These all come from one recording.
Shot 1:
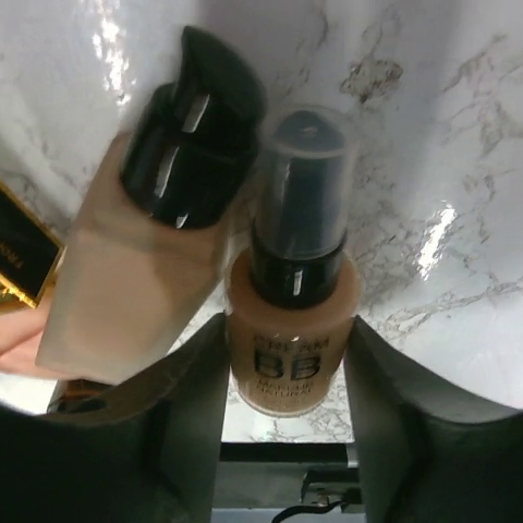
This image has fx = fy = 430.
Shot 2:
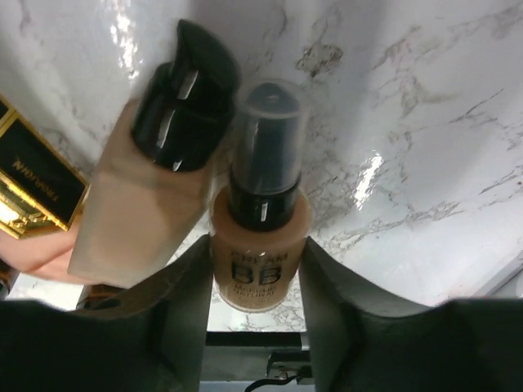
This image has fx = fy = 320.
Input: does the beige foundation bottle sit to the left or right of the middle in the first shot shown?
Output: left
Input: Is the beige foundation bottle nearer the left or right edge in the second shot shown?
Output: left
